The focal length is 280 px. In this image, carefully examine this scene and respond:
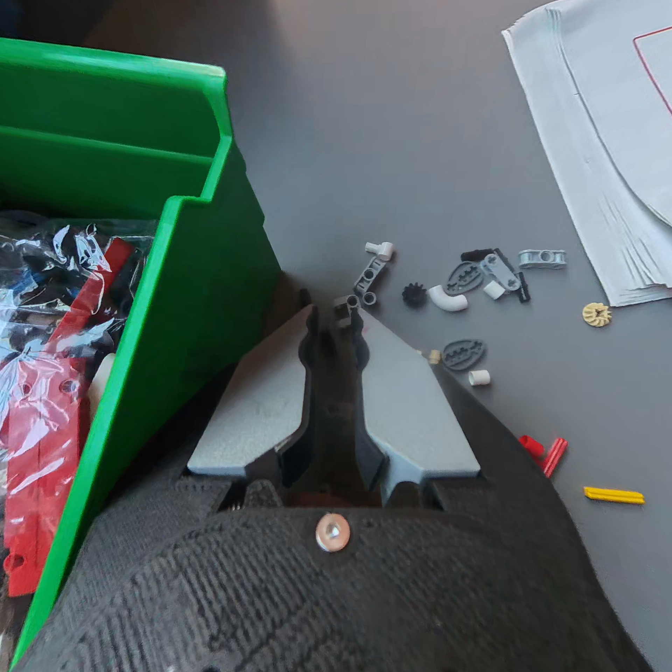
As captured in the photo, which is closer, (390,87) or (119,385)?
(119,385)

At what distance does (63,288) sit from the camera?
13.0cm

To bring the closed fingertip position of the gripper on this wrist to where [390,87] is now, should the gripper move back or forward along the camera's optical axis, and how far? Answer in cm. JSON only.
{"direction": "forward", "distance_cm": 3.2}

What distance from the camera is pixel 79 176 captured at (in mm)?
121

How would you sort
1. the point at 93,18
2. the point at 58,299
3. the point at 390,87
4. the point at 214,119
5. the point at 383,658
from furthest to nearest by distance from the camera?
the point at 93,18
the point at 390,87
the point at 58,299
the point at 214,119
the point at 383,658

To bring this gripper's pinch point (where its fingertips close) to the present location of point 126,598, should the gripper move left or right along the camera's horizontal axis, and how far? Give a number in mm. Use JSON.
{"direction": "left", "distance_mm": 31}

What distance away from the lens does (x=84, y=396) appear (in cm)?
12.1

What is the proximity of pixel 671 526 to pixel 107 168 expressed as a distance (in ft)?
0.95

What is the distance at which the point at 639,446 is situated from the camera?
13.7 centimetres

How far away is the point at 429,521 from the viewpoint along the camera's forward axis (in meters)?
0.05

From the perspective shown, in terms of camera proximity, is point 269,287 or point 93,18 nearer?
point 269,287

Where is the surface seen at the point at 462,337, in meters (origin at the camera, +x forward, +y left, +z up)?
(0.154, -0.069, -0.001)

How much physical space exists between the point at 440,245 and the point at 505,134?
0.08 m

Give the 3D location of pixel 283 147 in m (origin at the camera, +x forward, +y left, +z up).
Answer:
(0.184, 0.034, 0.123)

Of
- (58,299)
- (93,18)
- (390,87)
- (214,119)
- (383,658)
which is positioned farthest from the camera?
(93,18)

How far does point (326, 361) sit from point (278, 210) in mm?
100

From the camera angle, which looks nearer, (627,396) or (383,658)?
(383,658)

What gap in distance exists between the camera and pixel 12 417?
4.43 inches

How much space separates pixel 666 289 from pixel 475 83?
16.3 centimetres

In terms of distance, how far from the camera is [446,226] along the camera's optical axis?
0.542ft

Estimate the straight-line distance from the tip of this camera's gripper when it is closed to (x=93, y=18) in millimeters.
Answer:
298

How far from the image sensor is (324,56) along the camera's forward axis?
193 millimetres

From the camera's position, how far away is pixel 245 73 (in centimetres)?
19.7

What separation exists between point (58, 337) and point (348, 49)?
24.5cm

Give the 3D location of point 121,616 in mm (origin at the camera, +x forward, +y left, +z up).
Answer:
(41, 31, -41)

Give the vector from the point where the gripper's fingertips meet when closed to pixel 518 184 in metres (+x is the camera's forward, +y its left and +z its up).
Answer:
(0.013, -0.107, 0.074)

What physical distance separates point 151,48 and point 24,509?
11.68 inches
